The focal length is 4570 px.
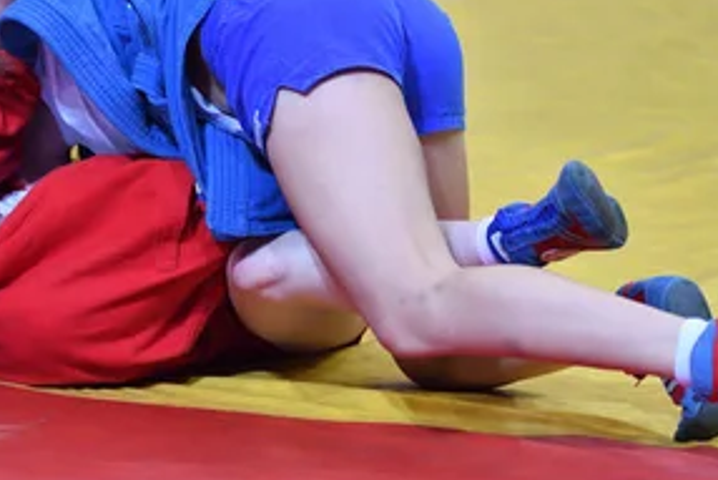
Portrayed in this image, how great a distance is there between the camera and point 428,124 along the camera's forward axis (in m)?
4.54

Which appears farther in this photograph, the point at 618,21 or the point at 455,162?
the point at 618,21

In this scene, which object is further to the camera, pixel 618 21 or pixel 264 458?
pixel 618 21

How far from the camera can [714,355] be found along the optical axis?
12.7ft

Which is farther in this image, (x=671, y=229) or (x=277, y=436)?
(x=671, y=229)

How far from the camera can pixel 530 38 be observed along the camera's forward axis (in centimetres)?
729

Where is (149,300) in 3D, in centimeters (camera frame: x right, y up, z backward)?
(-20, -6, -442)

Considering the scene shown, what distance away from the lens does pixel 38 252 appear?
4.44 metres

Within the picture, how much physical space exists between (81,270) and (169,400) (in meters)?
0.15

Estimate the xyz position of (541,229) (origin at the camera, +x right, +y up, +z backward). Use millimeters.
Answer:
(167, 9, -4192)

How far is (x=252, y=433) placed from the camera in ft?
13.8

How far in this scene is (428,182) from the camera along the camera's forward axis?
14.6ft

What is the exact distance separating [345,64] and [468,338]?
0.30m

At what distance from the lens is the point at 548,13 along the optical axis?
7.61 metres

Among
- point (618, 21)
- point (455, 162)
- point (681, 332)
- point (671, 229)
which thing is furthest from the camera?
point (618, 21)

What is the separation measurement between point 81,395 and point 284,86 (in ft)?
1.48

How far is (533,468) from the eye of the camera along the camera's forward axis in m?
4.04

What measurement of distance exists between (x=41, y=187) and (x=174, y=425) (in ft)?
1.13

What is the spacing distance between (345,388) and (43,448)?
0.48m

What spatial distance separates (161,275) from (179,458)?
0.39 m

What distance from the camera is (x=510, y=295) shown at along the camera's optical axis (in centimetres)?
399

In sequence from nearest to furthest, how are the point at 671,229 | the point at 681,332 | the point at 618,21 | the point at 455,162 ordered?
the point at 681,332, the point at 455,162, the point at 671,229, the point at 618,21

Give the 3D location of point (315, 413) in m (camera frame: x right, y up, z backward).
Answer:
(-0.04, -0.16, -4.35)
